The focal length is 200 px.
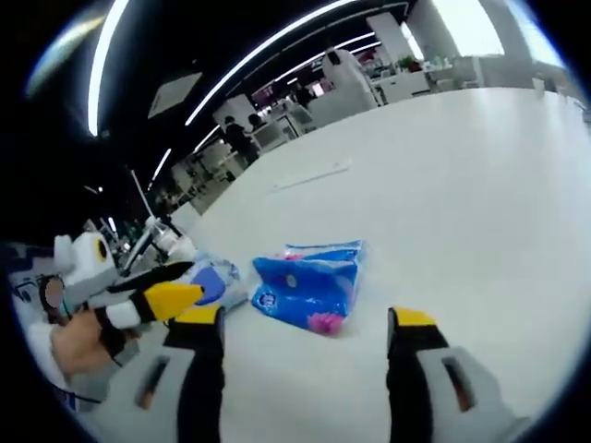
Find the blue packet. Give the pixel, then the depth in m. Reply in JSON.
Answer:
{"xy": [309, 283], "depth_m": 0.204}

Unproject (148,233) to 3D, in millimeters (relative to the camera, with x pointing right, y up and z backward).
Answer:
(-620, -36, -590)

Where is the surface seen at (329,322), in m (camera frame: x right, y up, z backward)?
(0.023, -0.088, -0.156)

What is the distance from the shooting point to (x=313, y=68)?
97.41 inches

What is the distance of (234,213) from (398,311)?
22.36 inches

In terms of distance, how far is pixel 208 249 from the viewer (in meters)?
0.479

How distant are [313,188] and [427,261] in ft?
0.972

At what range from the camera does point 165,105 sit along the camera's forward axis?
7.574 ft

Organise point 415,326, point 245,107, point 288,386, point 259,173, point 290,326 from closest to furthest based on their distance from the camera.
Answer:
point 415,326 < point 288,386 < point 290,326 < point 259,173 < point 245,107

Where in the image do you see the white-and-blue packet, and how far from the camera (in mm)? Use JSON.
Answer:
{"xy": [217, 278], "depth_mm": 318}

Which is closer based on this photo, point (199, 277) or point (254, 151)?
point (199, 277)

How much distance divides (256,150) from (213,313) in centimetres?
375.5

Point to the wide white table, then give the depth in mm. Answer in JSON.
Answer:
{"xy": [462, 166], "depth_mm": 215}

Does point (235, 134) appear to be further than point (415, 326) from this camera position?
Yes

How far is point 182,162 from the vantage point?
15.514ft

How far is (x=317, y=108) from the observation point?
120.8cm

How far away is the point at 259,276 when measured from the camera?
0.927 feet

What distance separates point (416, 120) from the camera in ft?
1.409

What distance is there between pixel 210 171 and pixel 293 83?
11.187 ft

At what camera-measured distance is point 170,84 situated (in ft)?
5.969
